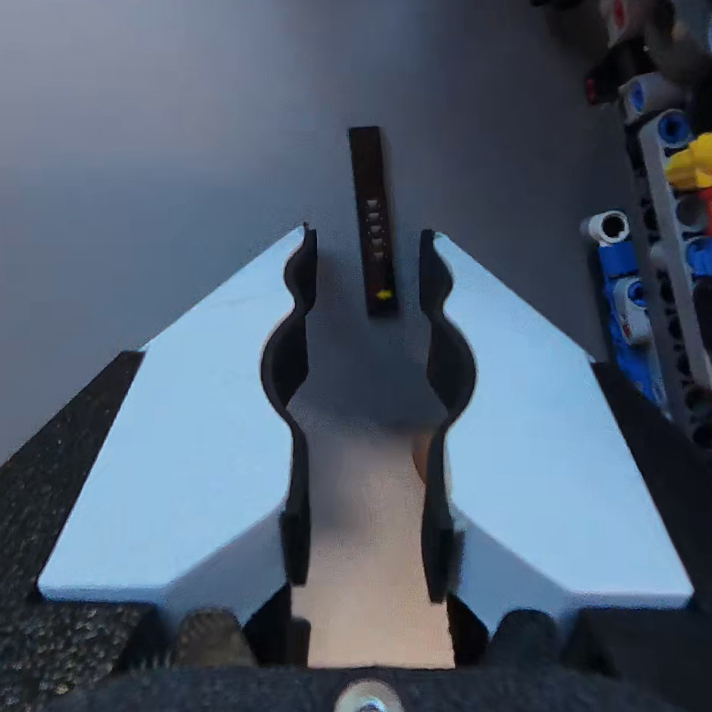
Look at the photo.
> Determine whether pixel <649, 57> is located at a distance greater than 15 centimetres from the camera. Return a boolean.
False
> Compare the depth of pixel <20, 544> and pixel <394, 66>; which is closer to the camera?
Pixel <20, 544>.
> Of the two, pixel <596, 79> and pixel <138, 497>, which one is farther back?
Pixel <596, 79>.
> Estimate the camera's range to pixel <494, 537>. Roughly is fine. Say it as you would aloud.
Seven centimetres.
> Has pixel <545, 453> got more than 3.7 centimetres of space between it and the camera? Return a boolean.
True
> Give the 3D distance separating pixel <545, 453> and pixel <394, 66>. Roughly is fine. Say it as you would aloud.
Twelve centimetres.
